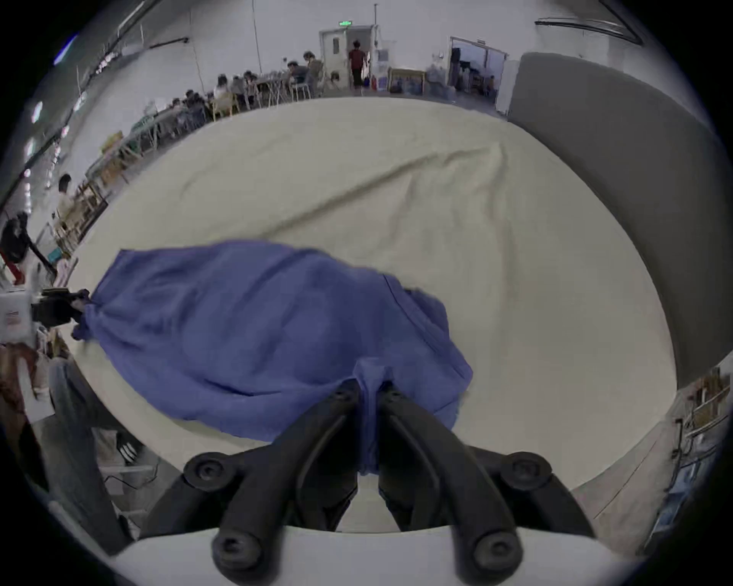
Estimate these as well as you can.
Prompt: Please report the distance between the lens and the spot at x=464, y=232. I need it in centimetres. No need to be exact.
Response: The spot at x=464, y=232 sits about 23 cm away.

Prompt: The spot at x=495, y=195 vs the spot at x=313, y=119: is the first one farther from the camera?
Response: no

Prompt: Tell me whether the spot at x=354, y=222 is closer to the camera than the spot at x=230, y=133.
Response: yes

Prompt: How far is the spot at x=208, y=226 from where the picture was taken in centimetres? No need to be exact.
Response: Estimated at 24 cm.

